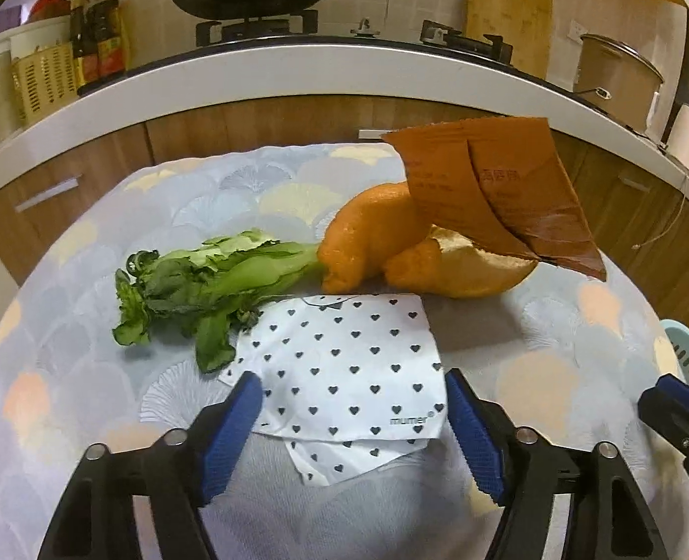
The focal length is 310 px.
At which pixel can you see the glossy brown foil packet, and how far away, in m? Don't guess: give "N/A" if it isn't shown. (492, 193), 0.086 m
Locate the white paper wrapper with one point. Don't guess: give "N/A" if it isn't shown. (348, 362)
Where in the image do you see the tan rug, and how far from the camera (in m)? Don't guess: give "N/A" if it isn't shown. N/A
